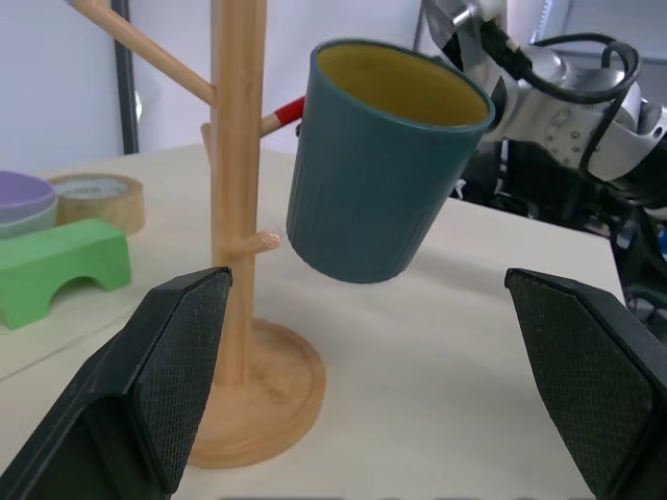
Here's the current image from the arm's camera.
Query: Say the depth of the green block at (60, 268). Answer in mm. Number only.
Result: 326
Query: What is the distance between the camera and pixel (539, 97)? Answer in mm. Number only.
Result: 286
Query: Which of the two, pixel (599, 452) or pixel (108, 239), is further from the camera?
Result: pixel (108, 239)
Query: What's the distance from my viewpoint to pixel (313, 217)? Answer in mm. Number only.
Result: 220
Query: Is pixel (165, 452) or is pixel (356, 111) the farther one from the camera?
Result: pixel (356, 111)
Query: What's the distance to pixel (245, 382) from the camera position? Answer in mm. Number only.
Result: 270
